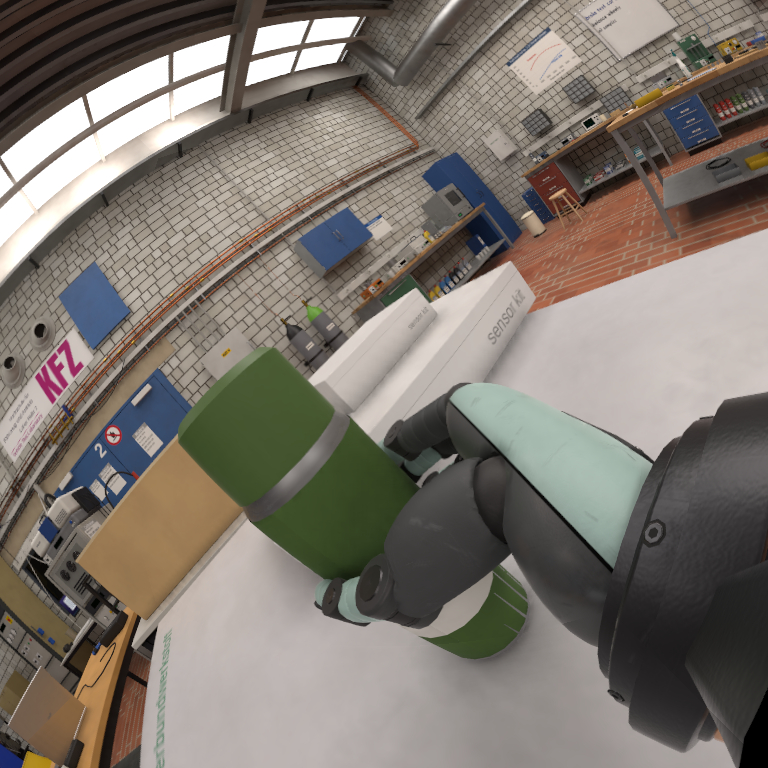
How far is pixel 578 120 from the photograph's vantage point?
323.2 cm

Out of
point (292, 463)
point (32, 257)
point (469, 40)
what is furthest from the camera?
point (469, 40)

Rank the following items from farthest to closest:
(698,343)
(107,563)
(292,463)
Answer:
(107,563) > (698,343) > (292,463)

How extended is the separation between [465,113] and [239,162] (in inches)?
151.13

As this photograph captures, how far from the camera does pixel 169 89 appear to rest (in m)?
2.372

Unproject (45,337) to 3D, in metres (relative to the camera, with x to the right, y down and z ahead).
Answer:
(-3.981, -0.547, 2.453)

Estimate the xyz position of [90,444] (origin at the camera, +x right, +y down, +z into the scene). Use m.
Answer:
(-3.344, 0.689, 2.727)

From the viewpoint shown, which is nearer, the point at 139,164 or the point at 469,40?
the point at 139,164

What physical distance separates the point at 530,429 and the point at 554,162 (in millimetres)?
5318

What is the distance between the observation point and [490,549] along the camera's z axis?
6.8cm

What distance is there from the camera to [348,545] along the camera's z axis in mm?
118

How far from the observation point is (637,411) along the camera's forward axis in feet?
0.712

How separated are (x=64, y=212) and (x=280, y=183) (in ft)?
10.359

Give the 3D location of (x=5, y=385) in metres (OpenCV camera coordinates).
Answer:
(-4.642, 0.018, 2.174)

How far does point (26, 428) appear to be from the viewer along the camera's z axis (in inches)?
90.90

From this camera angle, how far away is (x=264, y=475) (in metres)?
0.111

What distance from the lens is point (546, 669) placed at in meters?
0.122

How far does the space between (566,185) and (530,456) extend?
5.354 m

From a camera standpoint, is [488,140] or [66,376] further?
[488,140]

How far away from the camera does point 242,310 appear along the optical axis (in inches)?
145.39

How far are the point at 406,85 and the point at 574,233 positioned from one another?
3968 millimetres

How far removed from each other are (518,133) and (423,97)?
189.8 centimetres
